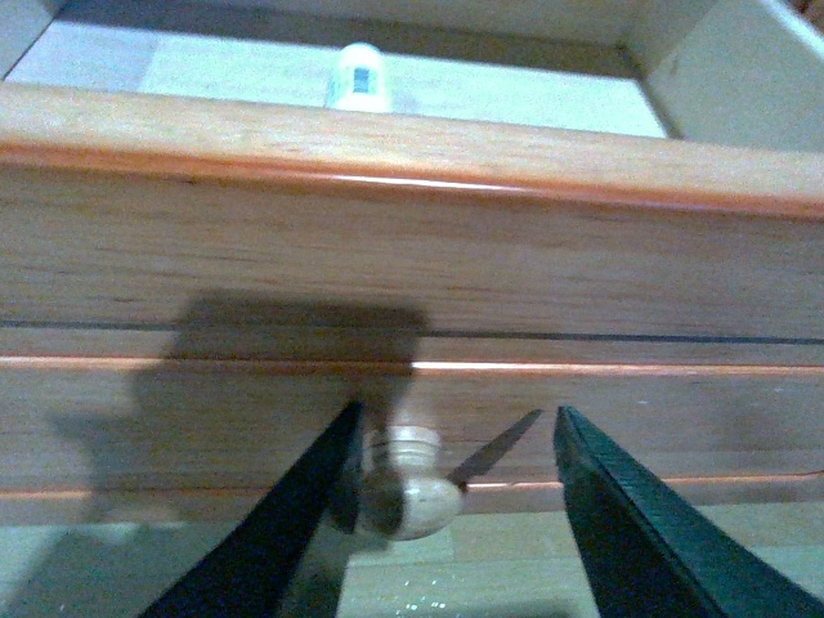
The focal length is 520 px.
You point straight at the knob at pixel 406,479 after moving 10 mm left and 12 mm down.
